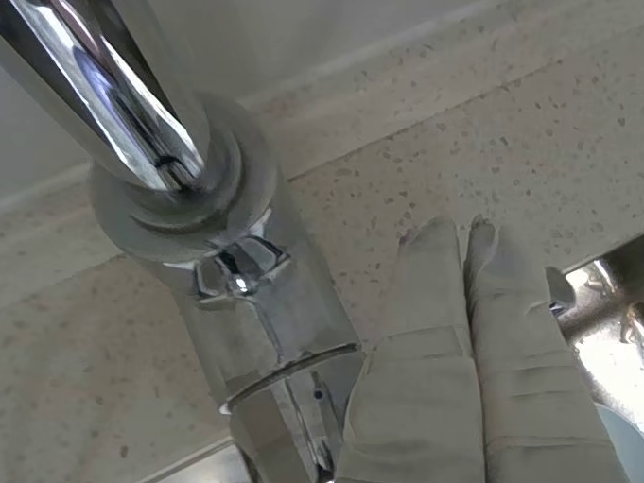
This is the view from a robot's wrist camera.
| the spot at <288, 86> distance to camera | 251 mm |
| viewer distance to the spot at <295, 94> | 254 mm |
| Euclidean the speckled counter near <643, 107>–the spot at <295, 94> | 159 mm |
| camera-to-speckled counter near <643, 107> distance | 269 mm |
